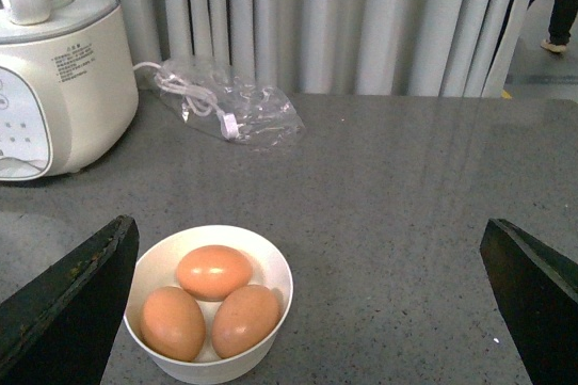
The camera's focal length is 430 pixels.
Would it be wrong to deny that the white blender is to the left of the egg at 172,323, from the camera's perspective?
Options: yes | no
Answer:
yes
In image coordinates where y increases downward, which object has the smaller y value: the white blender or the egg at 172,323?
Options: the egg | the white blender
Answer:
the white blender
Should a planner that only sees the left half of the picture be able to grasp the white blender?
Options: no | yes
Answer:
yes
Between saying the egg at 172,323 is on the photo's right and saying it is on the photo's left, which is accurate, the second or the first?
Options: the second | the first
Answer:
the second
